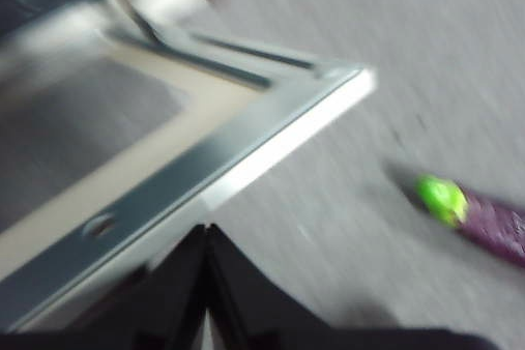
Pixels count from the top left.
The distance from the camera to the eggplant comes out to thirteen inches.
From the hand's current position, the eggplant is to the right.
